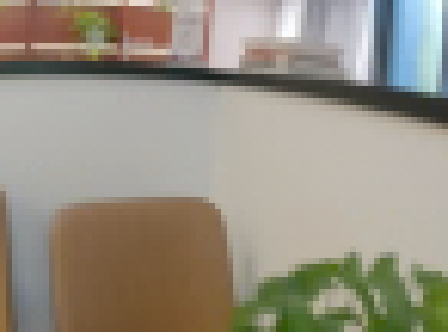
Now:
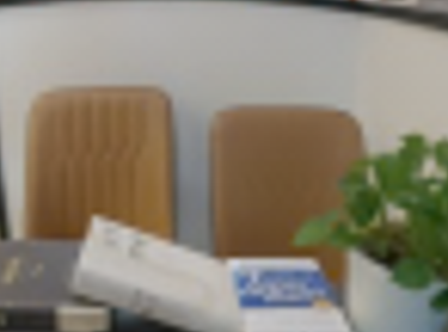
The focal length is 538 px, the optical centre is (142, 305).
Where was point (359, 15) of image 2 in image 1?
[219, 86]
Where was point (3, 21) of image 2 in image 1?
out of view
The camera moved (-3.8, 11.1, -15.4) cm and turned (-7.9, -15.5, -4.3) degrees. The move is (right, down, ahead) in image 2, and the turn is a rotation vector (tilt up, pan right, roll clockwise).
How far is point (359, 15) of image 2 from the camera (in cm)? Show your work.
Same point in image 1: (219, 86)
Lens distortion: too large to triangulate
Depth ~ 133.2 cm
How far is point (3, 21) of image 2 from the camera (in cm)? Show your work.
Same point in image 1: out of view, so can't triangulate
Depth ~ 139.4 cm
